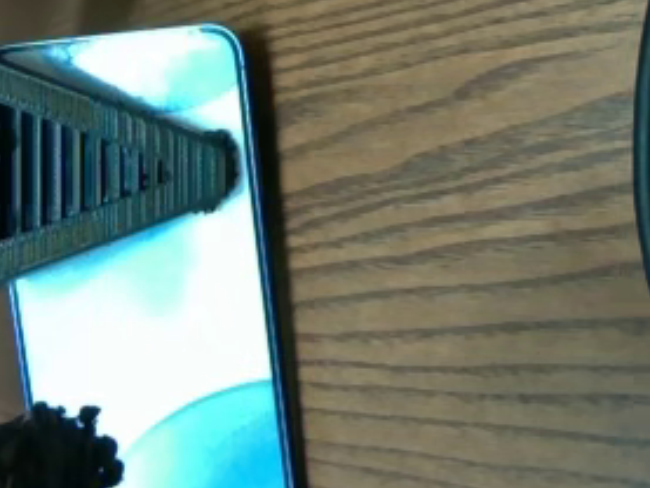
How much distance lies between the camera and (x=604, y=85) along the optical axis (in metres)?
0.147

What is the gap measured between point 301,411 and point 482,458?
0.215 feet

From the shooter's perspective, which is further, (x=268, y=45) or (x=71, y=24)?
(x=71, y=24)

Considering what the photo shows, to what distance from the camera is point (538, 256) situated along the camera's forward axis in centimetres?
16.5

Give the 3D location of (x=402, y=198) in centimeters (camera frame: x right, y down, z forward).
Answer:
(2.0, -1.2, 19.2)

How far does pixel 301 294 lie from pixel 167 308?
0.038 meters

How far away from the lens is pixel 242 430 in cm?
23.2

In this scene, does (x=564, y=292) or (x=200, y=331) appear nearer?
(x=564, y=292)

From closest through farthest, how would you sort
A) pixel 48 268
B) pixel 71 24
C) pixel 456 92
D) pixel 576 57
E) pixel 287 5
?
1. pixel 576 57
2. pixel 456 92
3. pixel 287 5
4. pixel 48 268
5. pixel 71 24

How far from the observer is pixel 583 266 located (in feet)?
0.516

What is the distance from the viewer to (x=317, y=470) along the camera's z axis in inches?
9.18

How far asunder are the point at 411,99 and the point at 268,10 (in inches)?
2.34

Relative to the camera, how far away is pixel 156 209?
0.215 meters

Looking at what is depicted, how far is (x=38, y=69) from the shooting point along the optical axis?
0.230 metres

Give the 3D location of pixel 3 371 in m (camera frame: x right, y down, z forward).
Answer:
(-0.148, 0.059, 0.397)

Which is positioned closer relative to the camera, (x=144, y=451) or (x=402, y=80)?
(x=402, y=80)

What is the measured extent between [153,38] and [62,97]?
0.031 metres

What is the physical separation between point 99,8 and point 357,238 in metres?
0.148

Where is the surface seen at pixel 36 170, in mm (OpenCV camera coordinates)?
(-74, -20, 214)

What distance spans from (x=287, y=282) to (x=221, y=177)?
3.7cm

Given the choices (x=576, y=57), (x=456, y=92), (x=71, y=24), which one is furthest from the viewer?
(x=71, y=24)

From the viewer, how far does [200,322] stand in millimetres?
228

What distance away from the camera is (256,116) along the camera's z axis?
9.03 inches
